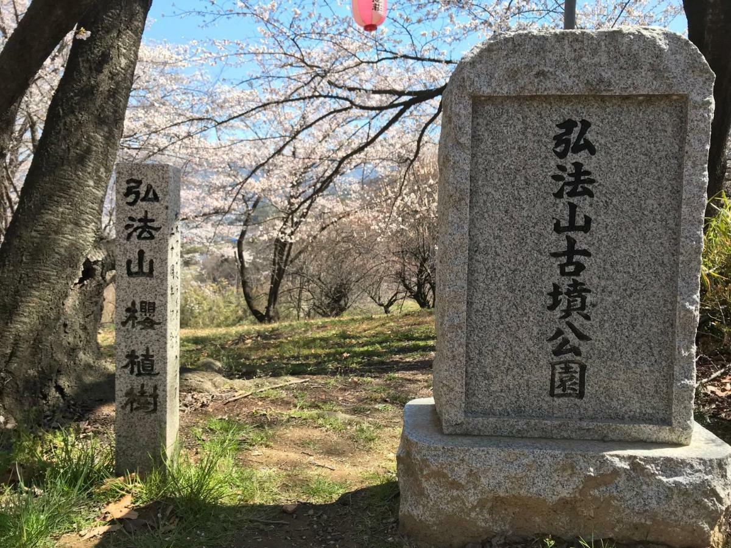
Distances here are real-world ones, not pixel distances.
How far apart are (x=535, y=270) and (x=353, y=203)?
13398mm

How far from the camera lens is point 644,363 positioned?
9.04ft

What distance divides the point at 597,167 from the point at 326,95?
5360 millimetres

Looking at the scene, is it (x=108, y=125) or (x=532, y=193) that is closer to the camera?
(x=532, y=193)

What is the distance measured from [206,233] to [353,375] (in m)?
11.8

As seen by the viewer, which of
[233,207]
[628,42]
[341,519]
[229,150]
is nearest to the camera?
[628,42]

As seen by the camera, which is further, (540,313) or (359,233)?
(359,233)

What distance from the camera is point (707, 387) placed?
4.61 metres

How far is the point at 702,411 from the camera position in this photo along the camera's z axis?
160 inches

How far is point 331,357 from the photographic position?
7.23m

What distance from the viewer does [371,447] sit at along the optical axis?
13.2 ft

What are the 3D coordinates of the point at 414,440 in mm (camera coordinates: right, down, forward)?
(248, 842, 2701)

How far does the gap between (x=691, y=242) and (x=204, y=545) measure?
287cm

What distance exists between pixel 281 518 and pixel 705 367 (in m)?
4.03

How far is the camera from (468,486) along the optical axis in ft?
8.60

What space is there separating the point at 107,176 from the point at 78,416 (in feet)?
6.35

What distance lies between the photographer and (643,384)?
2.76m

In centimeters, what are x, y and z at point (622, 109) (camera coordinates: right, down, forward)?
(130, -83, 269)

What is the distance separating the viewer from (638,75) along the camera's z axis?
259 centimetres

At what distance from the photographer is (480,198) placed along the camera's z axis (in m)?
2.74

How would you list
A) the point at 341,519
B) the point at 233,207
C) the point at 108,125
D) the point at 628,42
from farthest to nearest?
the point at 233,207 > the point at 108,125 > the point at 341,519 > the point at 628,42

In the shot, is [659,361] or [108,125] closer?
[659,361]

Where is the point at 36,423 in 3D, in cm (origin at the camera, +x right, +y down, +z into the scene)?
(-245, 111, 398)
